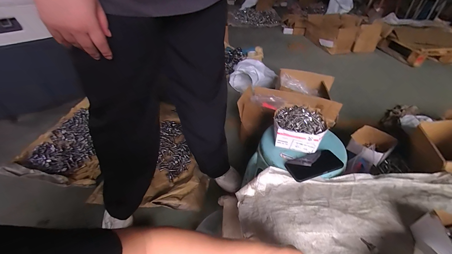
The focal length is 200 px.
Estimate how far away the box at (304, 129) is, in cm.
68.7
